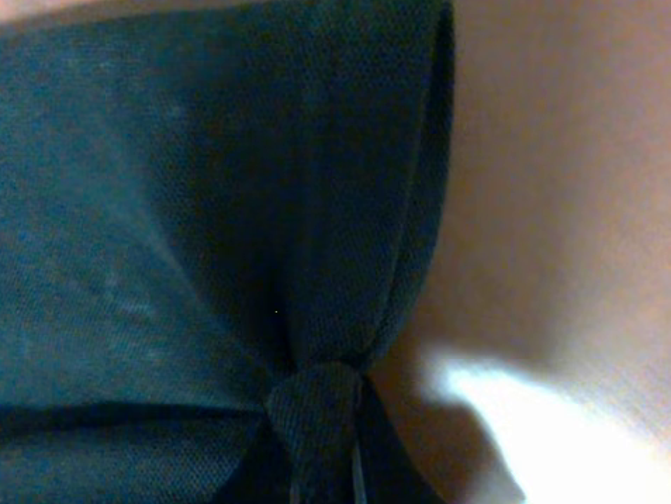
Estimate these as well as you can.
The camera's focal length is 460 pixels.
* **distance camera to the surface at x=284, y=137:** 9.7cm
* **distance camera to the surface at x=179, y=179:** 10.1cm
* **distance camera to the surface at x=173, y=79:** 9.9cm
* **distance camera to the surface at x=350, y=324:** 9.9cm
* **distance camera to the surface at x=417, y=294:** 9.8cm
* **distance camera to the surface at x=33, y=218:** 11.5cm
